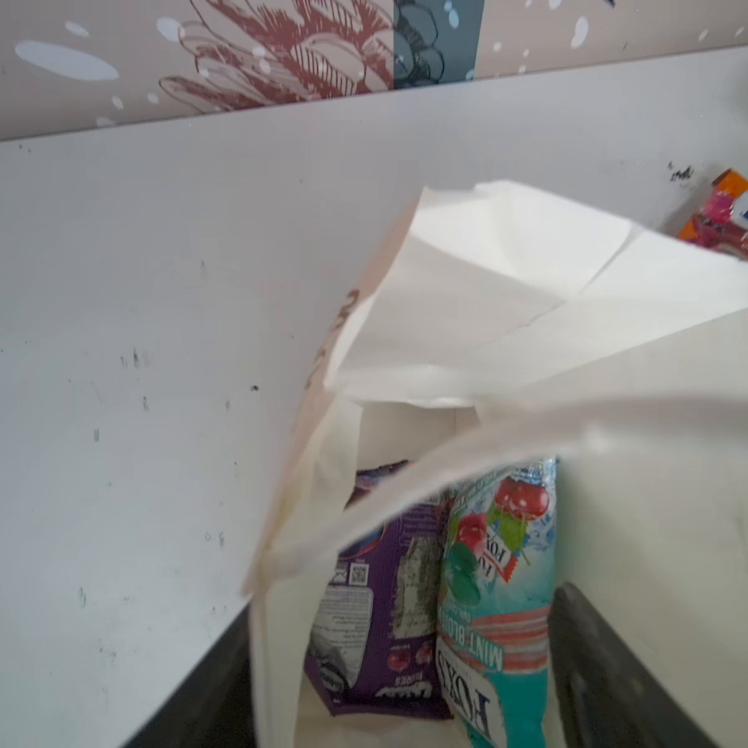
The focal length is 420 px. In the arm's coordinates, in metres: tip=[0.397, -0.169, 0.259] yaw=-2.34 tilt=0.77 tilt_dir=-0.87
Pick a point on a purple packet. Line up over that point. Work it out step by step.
Purple packet: pixel (383, 596)
Spot straight below the gripper: (380, 535)
Error right in the image ≈ 0.002 m
Error up in the image ≈ -0.030 m
Image right, in the arm's axes = (cos(yaw), sin(yaw)) = (cos(-2.34), sin(-2.34)) = (-0.696, -0.718)
Image up, in the arm's axes = (-sin(yaw), cos(yaw)) = (0.718, -0.696)
Move = error right × image right + error up × image up = 0.002 × (-0.696, -0.718) + (-0.030) × (0.718, -0.696) = (-0.023, 0.019) m
Goal = tip + move = (0.397, -0.169) + (-0.023, 0.019) = (0.374, -0.150) m
Distance to move = √((-0.023)² + 0.019²) = 0.030 m
Lined up already (within 0.02 m)? 0.030 ≥ 0.02, so no
